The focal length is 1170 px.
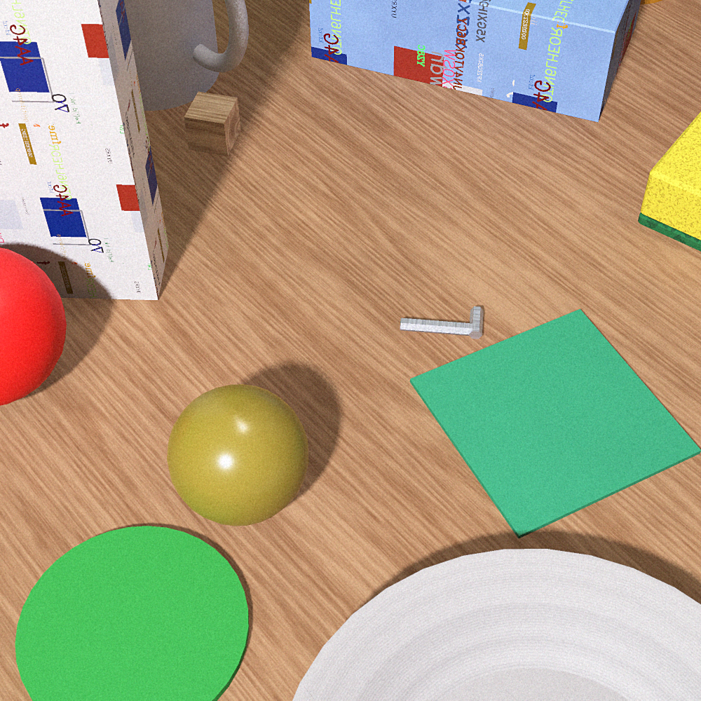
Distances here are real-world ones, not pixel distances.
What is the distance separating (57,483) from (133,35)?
0.25 m

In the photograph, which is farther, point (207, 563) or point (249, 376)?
point (249, 376)

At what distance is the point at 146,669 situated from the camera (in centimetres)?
44.0

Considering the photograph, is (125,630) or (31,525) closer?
(125,630)

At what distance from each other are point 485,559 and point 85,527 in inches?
6.49

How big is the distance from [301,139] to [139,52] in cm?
9.8

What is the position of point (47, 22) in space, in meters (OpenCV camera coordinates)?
(-0.115, -0.125, 0.446)

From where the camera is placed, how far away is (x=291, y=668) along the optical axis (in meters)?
0.44

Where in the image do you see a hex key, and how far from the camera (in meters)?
(447,327), 0.546 meters

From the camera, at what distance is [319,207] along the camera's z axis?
1.988 feet

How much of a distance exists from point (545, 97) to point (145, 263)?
0.25m

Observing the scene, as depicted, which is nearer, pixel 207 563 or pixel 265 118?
pixel 207 563

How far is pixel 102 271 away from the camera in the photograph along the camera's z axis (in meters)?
0.55

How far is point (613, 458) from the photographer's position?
501 millimetres

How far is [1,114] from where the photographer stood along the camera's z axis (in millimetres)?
481

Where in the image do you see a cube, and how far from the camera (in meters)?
(212,123), 0.617 meters

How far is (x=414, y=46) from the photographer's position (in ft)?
2.15

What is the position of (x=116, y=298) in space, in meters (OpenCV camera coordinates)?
(-0.112, -0.025, 0.565)

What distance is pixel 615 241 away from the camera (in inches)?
23.14
